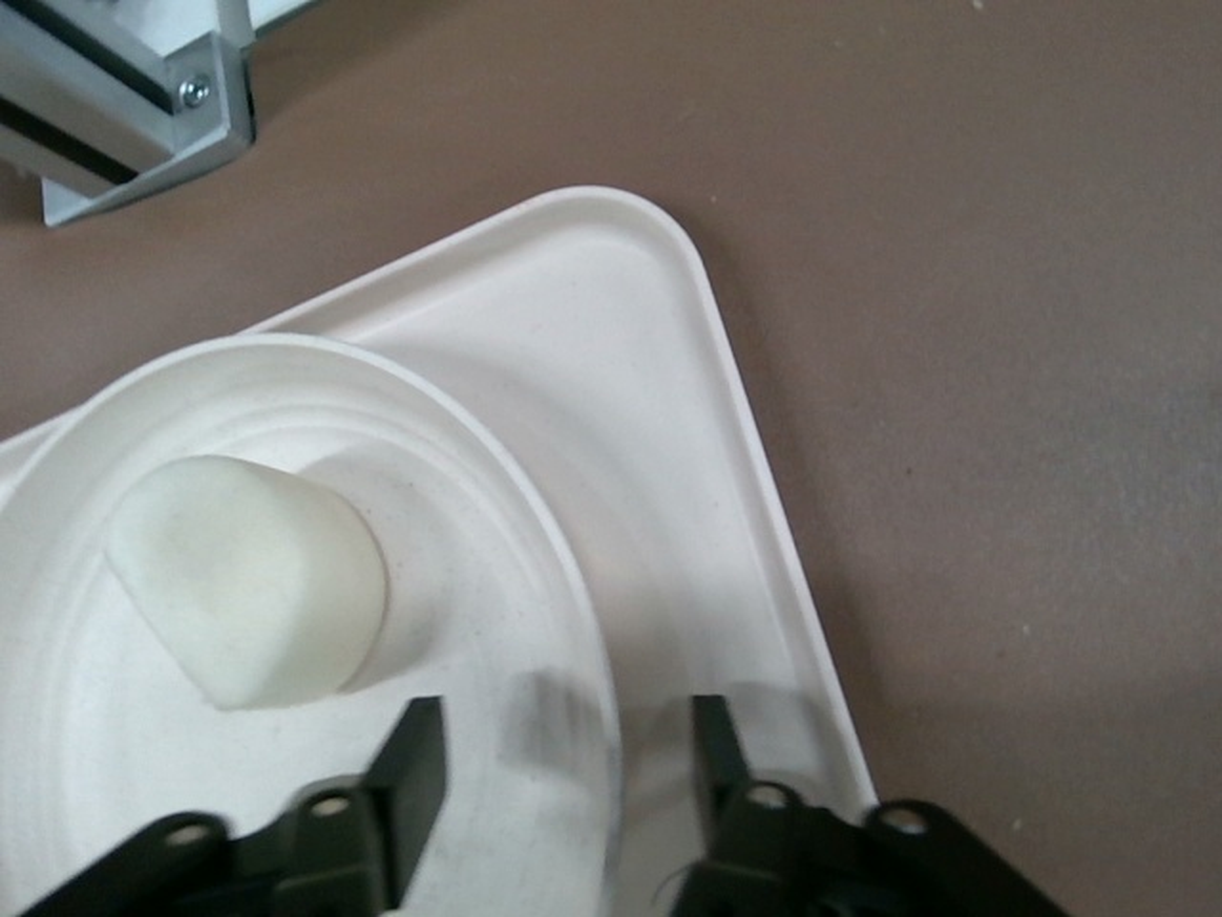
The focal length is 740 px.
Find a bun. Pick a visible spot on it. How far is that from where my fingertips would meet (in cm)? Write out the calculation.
Where the fingertips would meet: pixel (567, 730), depth ≈ 16.4 cm
Bun: pixel (249, 583), depth ≈ 15.2 cm
Forward = object depth - fingertip depth = 15.2 - 16.4 = -1.2 cm
Right of the fingertips ≈ -6.5 cm
Down from the fingertips ≈ -3.4 cm
Straight-line distance = √(forward² + right² + down²) = √((-1.2)² + (-6.5)² + (-3.4)²) = 7.4 cm
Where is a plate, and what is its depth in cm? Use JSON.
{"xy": [245, 759], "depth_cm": 19.3}
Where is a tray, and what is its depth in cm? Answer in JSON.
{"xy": [631, 383], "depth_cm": 17.5}
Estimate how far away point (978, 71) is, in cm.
16.7
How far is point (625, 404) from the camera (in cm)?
17.5
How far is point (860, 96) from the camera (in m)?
0.175
